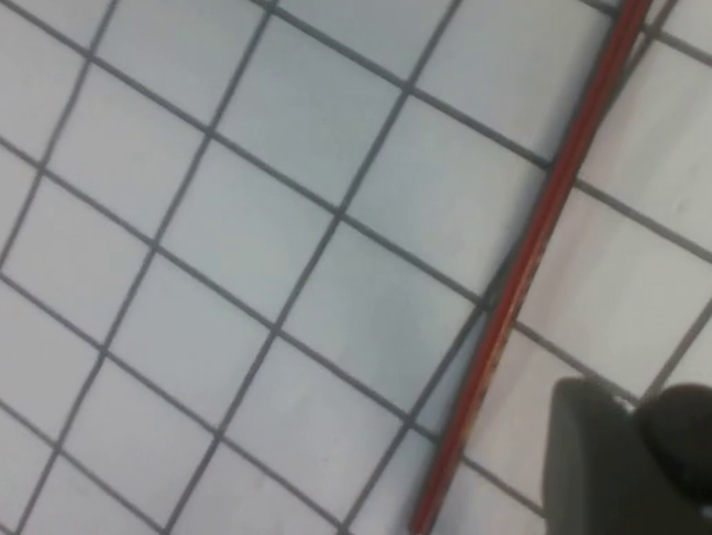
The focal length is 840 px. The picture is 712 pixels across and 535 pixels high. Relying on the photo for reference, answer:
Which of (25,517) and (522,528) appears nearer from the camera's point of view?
(522,528)

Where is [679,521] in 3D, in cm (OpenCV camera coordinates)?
(2.8, 2.2, 7.4)

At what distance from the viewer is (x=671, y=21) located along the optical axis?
209mm

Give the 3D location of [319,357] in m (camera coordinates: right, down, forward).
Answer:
(-0.011, 0.027, 0.250)

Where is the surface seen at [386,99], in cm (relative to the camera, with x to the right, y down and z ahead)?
(0.9, -4.7, 23.6)

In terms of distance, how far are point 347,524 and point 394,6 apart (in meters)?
0.152

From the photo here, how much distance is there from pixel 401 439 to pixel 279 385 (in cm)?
4.2

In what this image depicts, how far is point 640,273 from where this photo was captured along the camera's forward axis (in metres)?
0.218

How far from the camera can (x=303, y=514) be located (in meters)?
0.259

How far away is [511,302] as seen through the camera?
0.735 feet

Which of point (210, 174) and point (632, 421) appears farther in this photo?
point (210, 174)

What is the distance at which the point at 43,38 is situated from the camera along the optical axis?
0.894 feet

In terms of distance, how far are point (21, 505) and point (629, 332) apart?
21.7cm

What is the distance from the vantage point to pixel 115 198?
10.63 inches

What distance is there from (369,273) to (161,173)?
0.075m

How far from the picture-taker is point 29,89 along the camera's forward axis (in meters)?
0.276

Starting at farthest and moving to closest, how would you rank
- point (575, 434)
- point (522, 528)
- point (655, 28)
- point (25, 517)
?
1. point (25, 517)
2. point (522, 528)
3. point (655, 28)
4. point (575, 434)

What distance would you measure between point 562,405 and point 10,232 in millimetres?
231

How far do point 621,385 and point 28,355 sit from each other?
19.5cm

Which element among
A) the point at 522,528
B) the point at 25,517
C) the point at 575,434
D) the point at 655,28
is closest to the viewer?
the point at 575,434

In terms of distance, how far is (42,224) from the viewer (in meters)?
0.281

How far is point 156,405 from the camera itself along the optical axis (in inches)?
10.80
